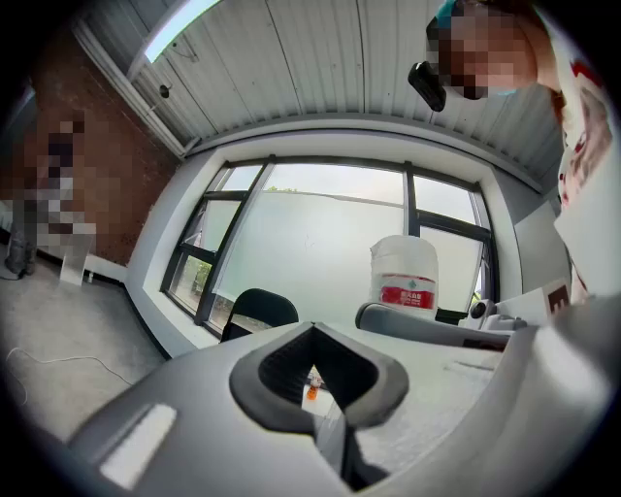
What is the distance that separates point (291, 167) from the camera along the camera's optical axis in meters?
1.670

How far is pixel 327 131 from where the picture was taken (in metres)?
1.270

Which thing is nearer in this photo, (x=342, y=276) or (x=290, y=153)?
(x=342, y=276)

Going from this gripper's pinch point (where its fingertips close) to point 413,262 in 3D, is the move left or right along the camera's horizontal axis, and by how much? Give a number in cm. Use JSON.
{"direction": "right", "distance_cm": 33.8}

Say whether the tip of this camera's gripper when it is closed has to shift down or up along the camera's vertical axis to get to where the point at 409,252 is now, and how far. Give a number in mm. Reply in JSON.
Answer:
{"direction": "up", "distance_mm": 42}

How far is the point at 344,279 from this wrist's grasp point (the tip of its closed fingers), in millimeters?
1034

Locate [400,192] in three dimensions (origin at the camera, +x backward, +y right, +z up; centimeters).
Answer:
(-124.2, 85.8, 55.2)

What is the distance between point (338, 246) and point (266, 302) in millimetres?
702

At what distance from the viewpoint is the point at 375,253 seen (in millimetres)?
560

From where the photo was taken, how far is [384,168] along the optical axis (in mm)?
1340

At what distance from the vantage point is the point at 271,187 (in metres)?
1.620

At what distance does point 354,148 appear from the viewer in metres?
1.323

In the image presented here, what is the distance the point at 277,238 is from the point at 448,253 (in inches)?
58.85

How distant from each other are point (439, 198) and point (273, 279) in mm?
1743

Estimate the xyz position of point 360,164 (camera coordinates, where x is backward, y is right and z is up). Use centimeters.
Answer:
(-141.6, 53.1, 92.3)

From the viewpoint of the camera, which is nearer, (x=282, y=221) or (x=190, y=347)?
(x=190, y=347)

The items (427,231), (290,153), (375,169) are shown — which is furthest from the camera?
(290,153)

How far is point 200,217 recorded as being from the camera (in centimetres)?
175.7

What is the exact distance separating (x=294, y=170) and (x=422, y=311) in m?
1.797

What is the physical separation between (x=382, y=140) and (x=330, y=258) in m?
1.242

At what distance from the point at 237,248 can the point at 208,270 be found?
0.524m

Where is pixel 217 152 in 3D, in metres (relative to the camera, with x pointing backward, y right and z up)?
(-1.761, -1.414, 1.466)

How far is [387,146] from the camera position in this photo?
116.9 cm

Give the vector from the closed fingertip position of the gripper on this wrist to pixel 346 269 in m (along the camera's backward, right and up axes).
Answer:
(-1.009, 0.268, -0.101)

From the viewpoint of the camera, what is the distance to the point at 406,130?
101.5 cm

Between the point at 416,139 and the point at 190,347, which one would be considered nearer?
the point at 190,347

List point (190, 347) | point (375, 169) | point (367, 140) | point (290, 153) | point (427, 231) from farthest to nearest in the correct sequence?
point (290, 153) → point (375, 169) → point (367, 140) → point (427, 231) → point (190, 347)
